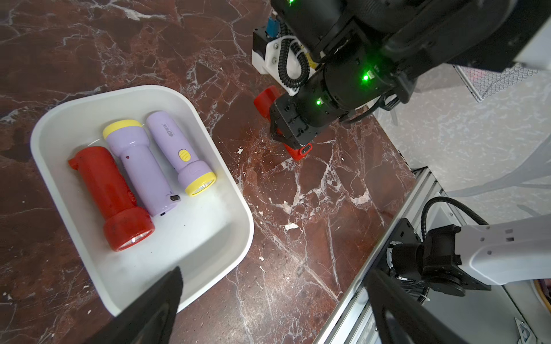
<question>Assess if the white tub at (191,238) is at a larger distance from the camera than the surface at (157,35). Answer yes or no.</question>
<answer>no</answer>
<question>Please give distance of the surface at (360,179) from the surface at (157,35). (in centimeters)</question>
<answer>49.4 centimeters</answer>
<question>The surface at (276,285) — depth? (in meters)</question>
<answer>0.308 meters</answer>
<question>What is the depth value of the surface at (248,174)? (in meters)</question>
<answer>0.345 meters</answer>
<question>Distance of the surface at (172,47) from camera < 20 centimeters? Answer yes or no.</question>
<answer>no</answer>
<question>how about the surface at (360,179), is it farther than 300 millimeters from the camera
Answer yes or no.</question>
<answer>yes</answer>
